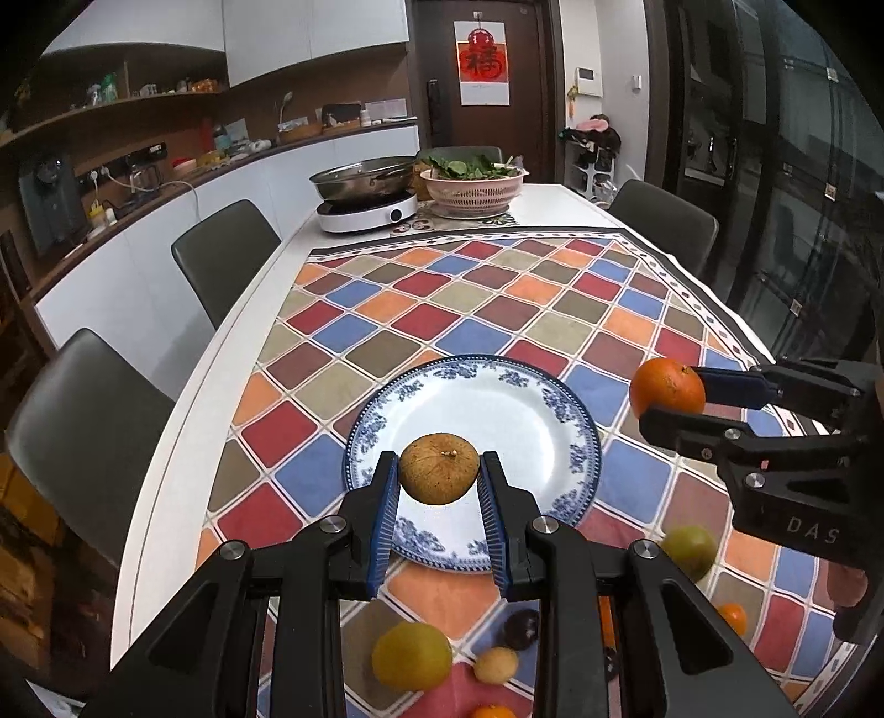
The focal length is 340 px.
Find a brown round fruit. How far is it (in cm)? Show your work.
Pixel: (439, 469)
Endpoints: (399, 469), (478, 469)
Span in pixels = 478 − 399 = 79 px
Real span ≈ 2.5 cm
Distance from the camera = focal length × real span ÷ span in pixels = 340 × 2.5 ÷ 79 = 10.8 cm
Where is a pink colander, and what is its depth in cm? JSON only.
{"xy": [472, 190], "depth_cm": 64.2}
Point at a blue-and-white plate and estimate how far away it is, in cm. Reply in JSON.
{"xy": [531, 420], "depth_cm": 30.5}
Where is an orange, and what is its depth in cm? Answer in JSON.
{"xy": [666, 386], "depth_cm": 12.7}
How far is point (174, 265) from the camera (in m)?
0.860
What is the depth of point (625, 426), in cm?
29.2
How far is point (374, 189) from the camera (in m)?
0.657
